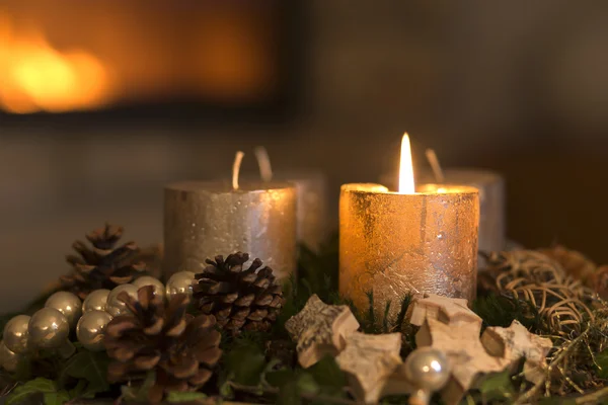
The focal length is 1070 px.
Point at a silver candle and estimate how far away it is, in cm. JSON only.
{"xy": [229, 224], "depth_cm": 59.9}
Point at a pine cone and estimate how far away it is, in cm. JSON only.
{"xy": [161, 344], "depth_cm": 50.4}
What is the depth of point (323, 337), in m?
0.499
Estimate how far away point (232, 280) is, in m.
0.544
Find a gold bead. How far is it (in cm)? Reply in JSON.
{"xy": [427, 369], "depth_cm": 46.6}
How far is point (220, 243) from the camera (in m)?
0.601
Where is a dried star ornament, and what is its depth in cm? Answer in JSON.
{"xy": [320, 330], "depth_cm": 50.3}
